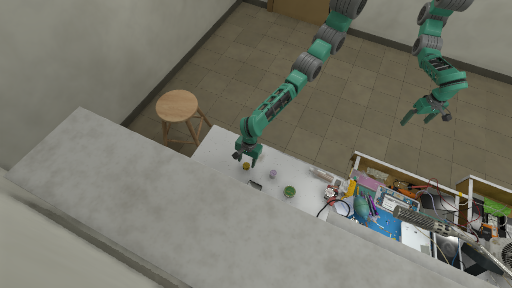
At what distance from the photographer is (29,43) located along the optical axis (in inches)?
51.47

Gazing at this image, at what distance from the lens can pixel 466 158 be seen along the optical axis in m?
2.151

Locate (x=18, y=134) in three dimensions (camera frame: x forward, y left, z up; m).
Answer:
(1.431, 1.339, 0.054)

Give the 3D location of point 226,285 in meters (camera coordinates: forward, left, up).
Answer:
(0.397, 0.046, -0.221)

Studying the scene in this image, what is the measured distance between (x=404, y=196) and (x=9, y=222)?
128.8 cm

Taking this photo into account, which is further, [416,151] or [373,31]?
[373,31]

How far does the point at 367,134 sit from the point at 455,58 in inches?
56.78

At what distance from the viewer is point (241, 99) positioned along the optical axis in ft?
7.894

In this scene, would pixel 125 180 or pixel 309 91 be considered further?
pixel 309 91

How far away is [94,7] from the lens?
5.060 feet

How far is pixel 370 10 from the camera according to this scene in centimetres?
266.9

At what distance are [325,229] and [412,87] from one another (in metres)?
2.663

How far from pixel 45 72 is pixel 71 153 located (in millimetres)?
1308

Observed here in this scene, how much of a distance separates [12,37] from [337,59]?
2582mm

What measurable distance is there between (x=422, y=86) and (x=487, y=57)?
2.253 ft

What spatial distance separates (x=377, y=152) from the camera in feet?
7.066

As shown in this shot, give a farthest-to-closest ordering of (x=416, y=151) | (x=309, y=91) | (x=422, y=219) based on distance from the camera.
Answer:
(x=309, y=91) → (x=416, y=151) → (x=422, y=219)

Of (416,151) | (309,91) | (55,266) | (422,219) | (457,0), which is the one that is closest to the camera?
(55,266)

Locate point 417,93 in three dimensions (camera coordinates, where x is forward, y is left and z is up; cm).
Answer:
(251.7, -160.2, 50.1)

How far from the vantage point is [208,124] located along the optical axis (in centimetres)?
218.5

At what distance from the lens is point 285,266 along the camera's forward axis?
0.413 metres

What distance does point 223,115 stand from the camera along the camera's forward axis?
7.555 feet
